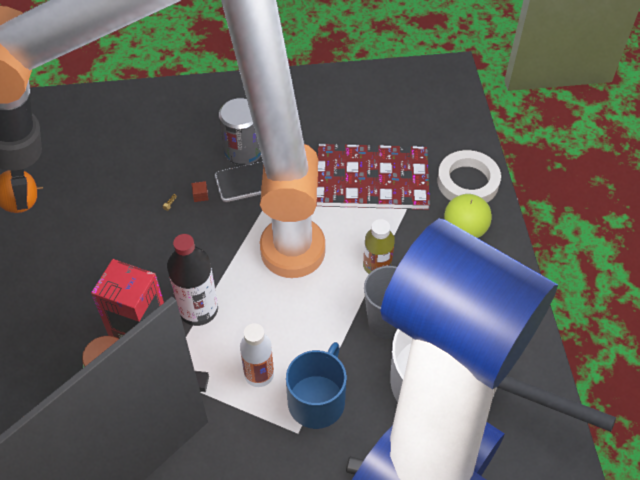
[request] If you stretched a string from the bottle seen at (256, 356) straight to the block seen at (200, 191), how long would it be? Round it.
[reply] 0.4 m.
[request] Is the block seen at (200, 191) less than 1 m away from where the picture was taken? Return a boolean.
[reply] False
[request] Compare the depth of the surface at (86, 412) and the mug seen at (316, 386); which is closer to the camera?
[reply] The surface at (86, 412).
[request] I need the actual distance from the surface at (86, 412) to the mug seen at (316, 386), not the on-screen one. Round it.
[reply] 0.5 m.
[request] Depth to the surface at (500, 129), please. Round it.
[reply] 2.8 m.
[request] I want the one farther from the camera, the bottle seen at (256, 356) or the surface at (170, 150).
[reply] The surface at (170, 150).
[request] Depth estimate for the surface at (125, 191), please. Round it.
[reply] 1.6 m.
